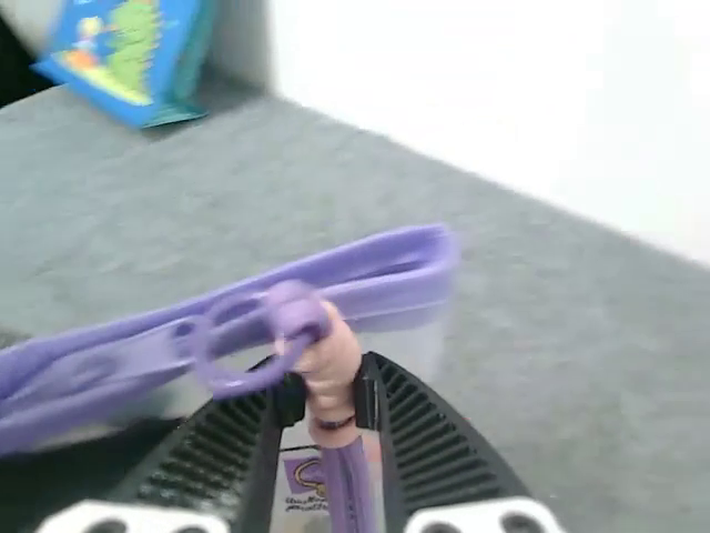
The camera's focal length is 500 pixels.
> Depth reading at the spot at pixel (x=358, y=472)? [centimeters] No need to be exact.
14 centimetres
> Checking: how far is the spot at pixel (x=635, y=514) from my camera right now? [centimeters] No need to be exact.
28 centimetres
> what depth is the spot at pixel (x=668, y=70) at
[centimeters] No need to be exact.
37 centimetres
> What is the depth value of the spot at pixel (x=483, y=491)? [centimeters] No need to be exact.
8 centimetres
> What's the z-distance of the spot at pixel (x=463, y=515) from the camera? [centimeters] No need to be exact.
7 centimetres
